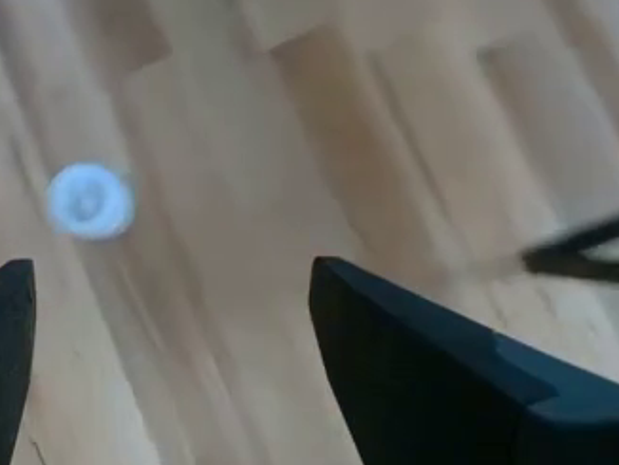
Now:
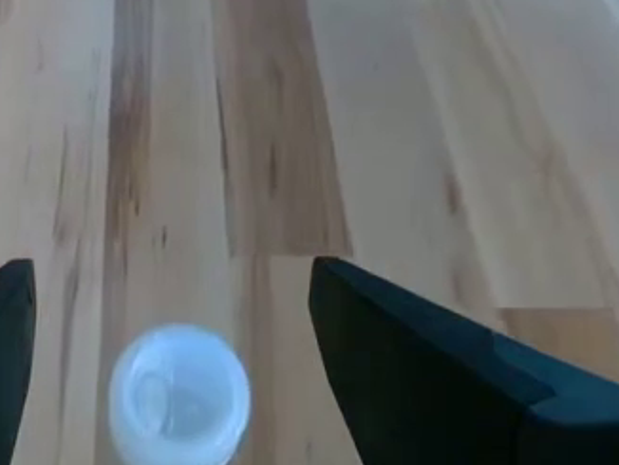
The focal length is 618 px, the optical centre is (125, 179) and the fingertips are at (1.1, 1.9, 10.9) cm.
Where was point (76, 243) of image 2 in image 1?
[4, 118]
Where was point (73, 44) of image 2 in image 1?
out of view
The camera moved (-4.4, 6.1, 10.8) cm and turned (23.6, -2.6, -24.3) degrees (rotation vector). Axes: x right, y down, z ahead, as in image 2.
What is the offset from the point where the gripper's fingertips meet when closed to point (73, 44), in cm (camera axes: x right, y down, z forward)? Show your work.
Match in image 1: out of view, so can't triangulate
Depth ≈ 27.5 cm
Right of the camera = (x − centre x) × depth ÷ focal length = (73 − 125) × 27.5 ÷ 618 = -2.3 cm
Down from the camera = (y − centre y) × depth ÷ focal length = (44 − 179) × 27.5 ÷ 618 = -6.0 cm
From the fingertips = (right, down, depth) − fingertips = (-2.3, -6.0, 27.5) − (1.1, 1.9, 10.9) = (-3.4, -7.9, 16.6) cm
Between the fingers? no
